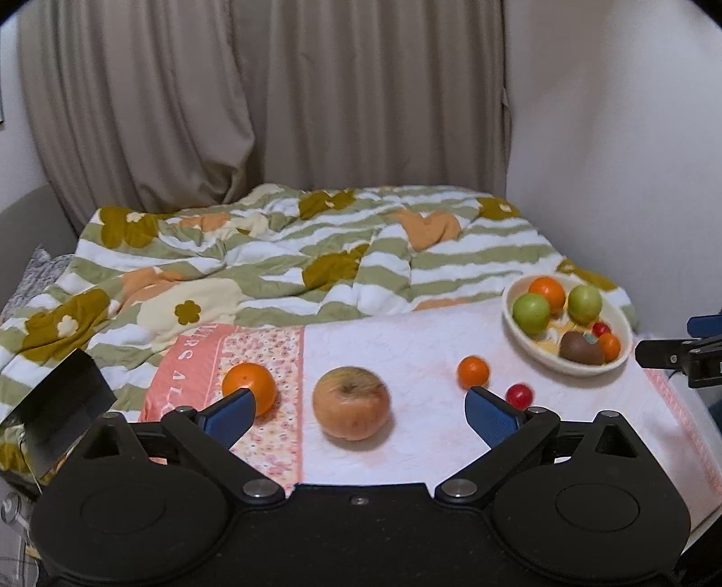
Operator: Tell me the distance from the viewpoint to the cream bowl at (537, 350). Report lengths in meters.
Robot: 0.346 meters
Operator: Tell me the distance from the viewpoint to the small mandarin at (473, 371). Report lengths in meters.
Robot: 0.340 meters
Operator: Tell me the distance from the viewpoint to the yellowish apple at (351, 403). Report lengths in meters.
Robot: 0.280 meters
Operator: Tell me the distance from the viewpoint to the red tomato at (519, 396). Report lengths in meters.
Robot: 0.316 meters
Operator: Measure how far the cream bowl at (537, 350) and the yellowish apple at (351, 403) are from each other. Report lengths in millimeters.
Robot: 222 millimeters
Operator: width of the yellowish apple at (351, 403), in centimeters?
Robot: 6.9 centimeters
